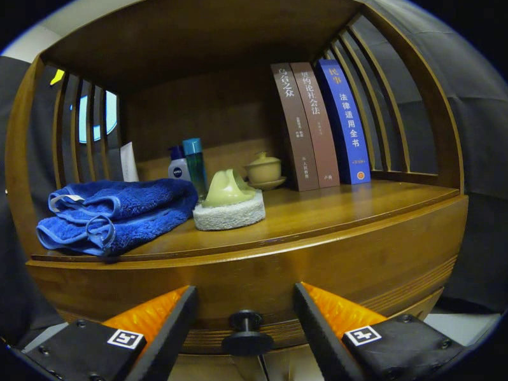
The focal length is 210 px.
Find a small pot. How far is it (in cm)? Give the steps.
Pixel: (263, 168)
Opposite edges: (246, 170), (280, 163)
Size in pixels = sqrt((280 - 246)**2 + (170 - 163)**2) = 35 px
Physical size ~ 6.8 cm
Depth = focal length * physical size / size in pixels = 210 * 6.8 / 35 = 40.8 cm
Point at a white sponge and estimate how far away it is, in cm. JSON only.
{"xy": [221, 217], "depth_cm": 18.7}
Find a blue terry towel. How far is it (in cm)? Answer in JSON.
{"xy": [113, 214], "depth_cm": 16.6}
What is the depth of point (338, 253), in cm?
13.1
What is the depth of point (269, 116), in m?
0.462
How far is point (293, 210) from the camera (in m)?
0.220
